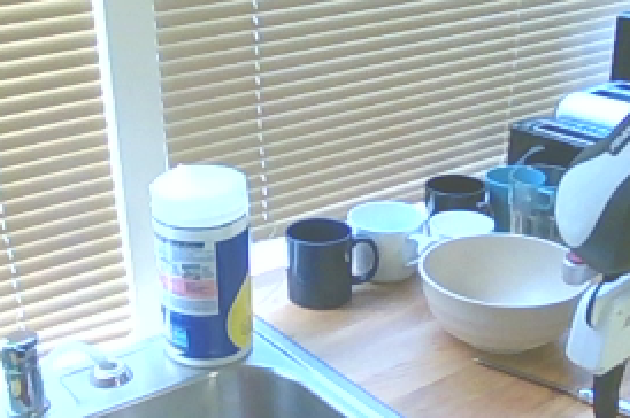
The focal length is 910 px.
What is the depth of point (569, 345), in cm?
81.4
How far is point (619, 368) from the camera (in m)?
0.843
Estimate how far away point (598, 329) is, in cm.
78.7
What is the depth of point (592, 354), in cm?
79.7
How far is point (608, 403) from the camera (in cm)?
86.2
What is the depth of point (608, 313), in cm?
78.0
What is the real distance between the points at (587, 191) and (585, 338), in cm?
17.8
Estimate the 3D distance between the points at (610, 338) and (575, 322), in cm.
3.1
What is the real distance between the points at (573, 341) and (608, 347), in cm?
2.9
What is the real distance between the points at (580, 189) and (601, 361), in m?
0.193
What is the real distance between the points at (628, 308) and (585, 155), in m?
0.179
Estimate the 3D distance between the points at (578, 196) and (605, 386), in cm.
25.7
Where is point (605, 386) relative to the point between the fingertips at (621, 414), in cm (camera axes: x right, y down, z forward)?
-4.0, -3.7, -5.7
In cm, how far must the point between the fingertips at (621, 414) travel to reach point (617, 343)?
14.6
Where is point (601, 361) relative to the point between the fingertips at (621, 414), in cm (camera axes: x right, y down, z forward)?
-6.8, -6.9, -11.5
